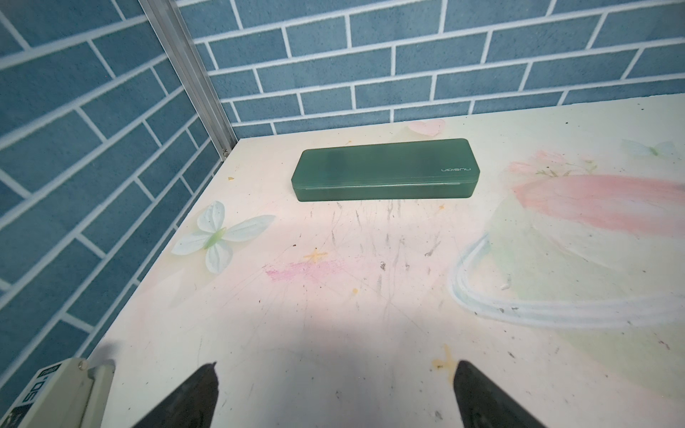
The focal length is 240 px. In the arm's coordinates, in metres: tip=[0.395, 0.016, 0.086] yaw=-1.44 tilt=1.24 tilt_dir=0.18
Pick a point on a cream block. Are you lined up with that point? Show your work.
Cream block: pixel (56, 396)
Where the gripper would land if lowered straight down: (350, 409)
Error right in the image ≈ -0.189 m
Error up in the image ≈ 0.008 m
Image right, in the arm's axes = (cos(yaw), sin(yaw)) = (cos(-1.44), sin(-1.44)) = (0.130, -0.991)
Image up, in the arm's axes = (-sin(yaw), cos(yaw)) = (0.991, 0.130)
Move = error right × image right + error up × image up = -0.189 × (0.130, -0.991) + 0.008 × (0.991, 0.130) = (-0.017, 0.188) m
Target = tip + move = (0.395, 0.016) + (-0.017, 0.188) = (0.378, 0.204) m
Length of the move = √((-0.017)² + 0.188²) = 0.189 m
Lined up (within 0.02 m)? 0.189 ≥ 0.02, so no
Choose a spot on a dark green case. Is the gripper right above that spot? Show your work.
Dark green case: pixel (386, 168)
Where the gripper would land if lowered straight down: (350, 409)
Error right in the image ≈ 0.054 m
Error up in the image ≈ 0.200 m
Image right, in the arm's axes = (cos(yaw), sin(yaw)) = (cos(-1.44), sin(-1.44)) = (0.130, -0.991)
Image up, in the arm's axes = (-sin(yaw), cos(yaw)) = (0.991, 0.130)
Move = error right × image right + error up × image up = 0.054 × (0.130, -0.991) + 0.200 × (0.991, 0.130) = (0.205, -0.028) m
Target = tip + move = (0.395, 0.016) + (0.205, -0.028) = (0.600, -0.012) m
Length of the move = √(0.205² + (-0.028)²) = 0.207 m
Lined up (within 0.02 m)? 0.207 ≥ 0.02, so no
